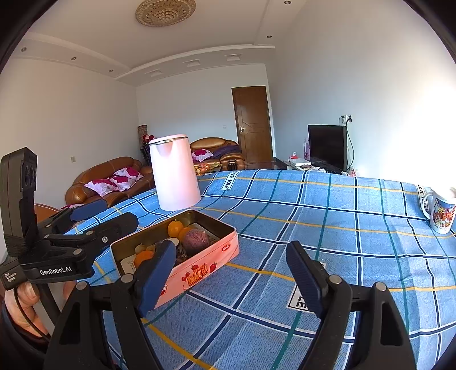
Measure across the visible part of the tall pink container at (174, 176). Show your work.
Physical size ≈ 12.4 cm
Edges: (153, 176), (194, 168)
Size in the image = √((194 - 153)² + (176 - 168)²) = 42 px
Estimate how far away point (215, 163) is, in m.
3.28
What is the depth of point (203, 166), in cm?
310.0
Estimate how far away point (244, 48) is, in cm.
271.9
